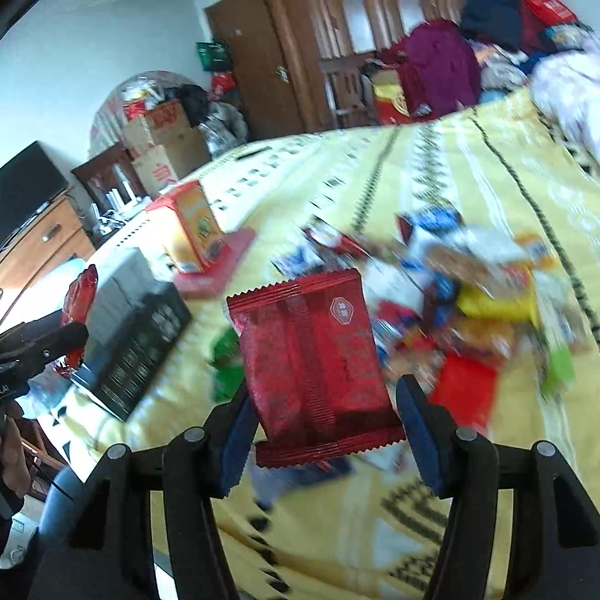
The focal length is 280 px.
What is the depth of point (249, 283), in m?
0.409
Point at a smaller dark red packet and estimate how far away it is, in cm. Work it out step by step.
Location: (312, 371)
Edges: (247, 383), (376, 354)
Span in pixels = √((376 - 247)² + (383 - 354)²) = 132 px
Actual span ≈ 4.9 cm
Depth = focal length × actual span / span in pixels = 280 × 4.9 / 132 = 10.4 cm
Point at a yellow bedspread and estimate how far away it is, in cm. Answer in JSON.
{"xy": [363, 534], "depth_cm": 14.6}
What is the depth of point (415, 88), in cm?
110.5
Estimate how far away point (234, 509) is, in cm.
17.7
